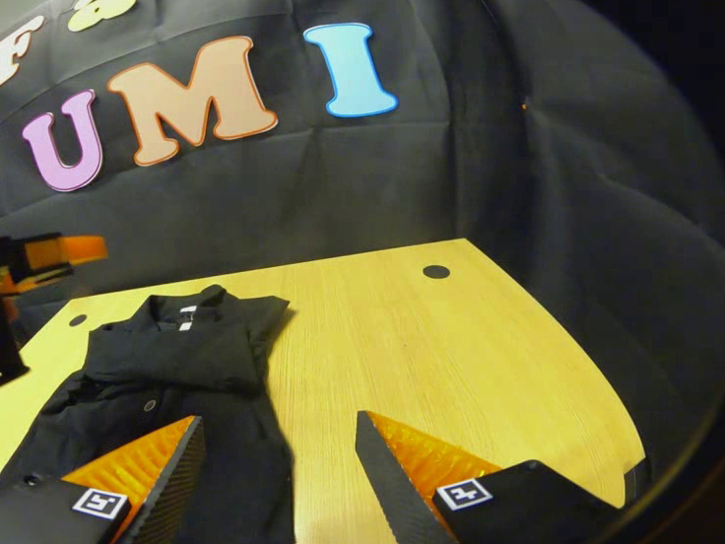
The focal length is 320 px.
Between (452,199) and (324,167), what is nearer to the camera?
(324,167)

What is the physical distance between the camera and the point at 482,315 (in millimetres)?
464

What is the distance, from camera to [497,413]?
29.1 centimetres

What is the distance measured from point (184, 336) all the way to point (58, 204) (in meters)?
0.651

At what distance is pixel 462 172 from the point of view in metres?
0.771

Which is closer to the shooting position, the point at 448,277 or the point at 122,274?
the point at 448,277

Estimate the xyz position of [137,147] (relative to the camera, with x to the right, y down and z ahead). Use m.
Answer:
(-0.489, -0.358, 0.577)

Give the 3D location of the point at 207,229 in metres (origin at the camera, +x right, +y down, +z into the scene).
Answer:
(-0.359, -0.125, 0.704)

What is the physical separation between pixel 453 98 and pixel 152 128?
2.351 feet

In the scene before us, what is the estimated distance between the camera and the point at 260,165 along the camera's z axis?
2.198ft

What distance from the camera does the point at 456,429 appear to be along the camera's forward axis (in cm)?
27.9

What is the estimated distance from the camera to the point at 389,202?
2.506ft

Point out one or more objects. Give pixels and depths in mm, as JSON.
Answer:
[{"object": "yellow wooden table", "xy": [481, 356], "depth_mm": 379}]

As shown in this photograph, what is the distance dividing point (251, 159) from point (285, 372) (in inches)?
21.06

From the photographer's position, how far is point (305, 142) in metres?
0.670

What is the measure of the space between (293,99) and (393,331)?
0.583m

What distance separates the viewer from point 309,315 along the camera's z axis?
1.628 feet
